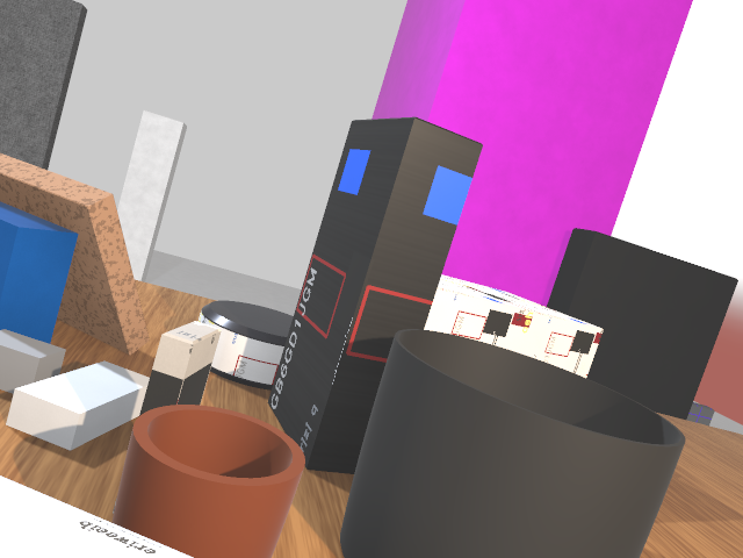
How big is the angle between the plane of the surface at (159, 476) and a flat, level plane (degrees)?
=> 89
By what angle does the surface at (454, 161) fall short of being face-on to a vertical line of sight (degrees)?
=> 90
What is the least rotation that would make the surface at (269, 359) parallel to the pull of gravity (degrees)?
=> 0
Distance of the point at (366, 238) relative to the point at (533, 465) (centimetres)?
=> 13.7
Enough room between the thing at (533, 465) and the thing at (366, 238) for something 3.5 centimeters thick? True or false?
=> False.
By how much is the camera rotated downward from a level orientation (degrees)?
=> 6
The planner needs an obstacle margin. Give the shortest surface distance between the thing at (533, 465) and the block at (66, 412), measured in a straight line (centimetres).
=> 10.7
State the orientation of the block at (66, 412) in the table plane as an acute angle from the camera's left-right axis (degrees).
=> 80
